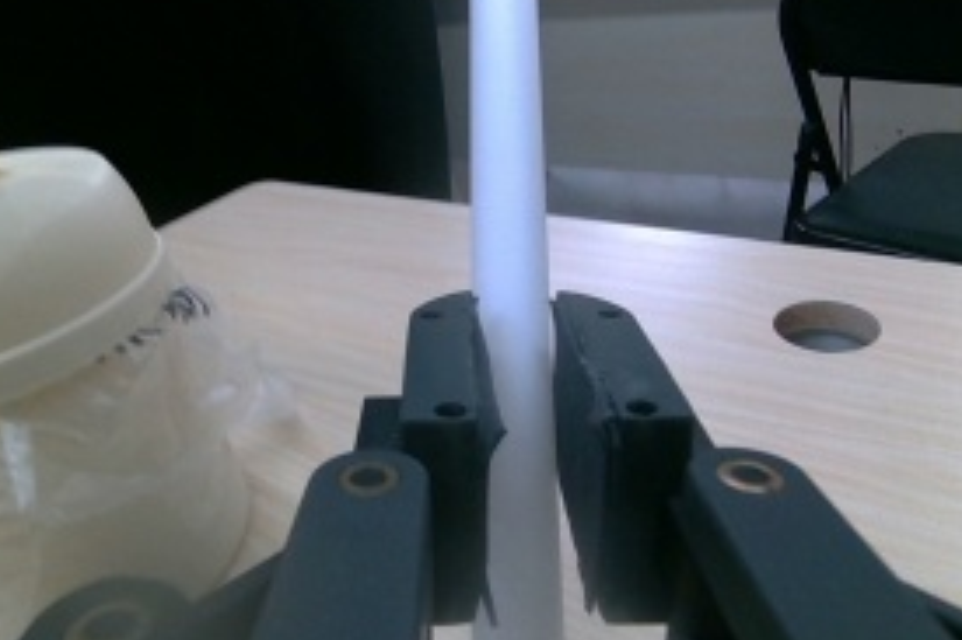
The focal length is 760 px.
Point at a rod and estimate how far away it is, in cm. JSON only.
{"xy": [508, 155], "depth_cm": 11.6}
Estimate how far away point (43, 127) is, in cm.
105.7
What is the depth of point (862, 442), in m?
0.31
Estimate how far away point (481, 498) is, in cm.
7.8
